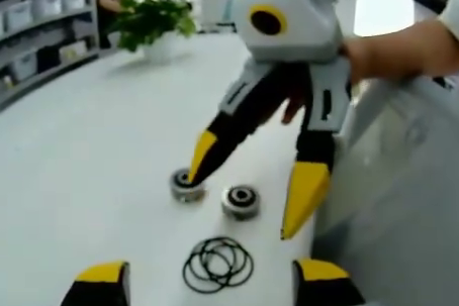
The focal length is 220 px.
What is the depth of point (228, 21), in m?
1.746
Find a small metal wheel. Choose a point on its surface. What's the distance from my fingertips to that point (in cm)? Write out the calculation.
Where the fingertips would meet: at (212, 264), depth ≈ 11.6 cm
Small metal wheel: at (242, 200), depth ≈ 21.5 cm
Forward = object depth - fingertip depth = 21.5 - 11.6 = 9.9 cm
Right of the fingertips ≈ 3.3 cm
Down from the fingertips ≈ -2.1 cm
Straight-line distance = √(forward² + right² + down²) = √(9.9² + 3.3² + (-2.1)²) = 10.6 cm
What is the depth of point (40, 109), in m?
0.538
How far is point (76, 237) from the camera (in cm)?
20.1
